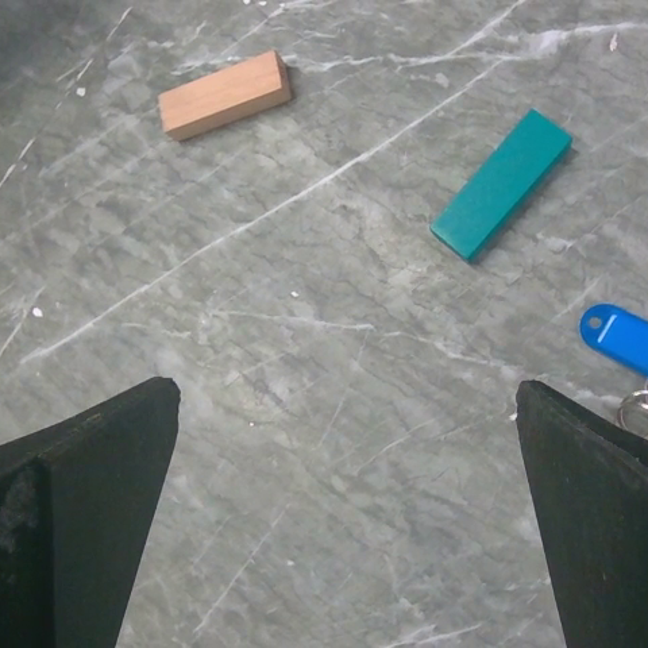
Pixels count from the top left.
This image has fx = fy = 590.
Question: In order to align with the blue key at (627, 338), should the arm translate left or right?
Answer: Going by the photo, right.

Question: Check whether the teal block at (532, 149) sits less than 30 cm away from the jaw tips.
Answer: Yes.

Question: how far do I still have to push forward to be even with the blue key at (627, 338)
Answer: 3.3 in along the approach axis.

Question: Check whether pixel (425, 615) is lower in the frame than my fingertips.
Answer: Yes.

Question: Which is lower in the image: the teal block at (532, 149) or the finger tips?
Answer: The finger tips are lower in the image.

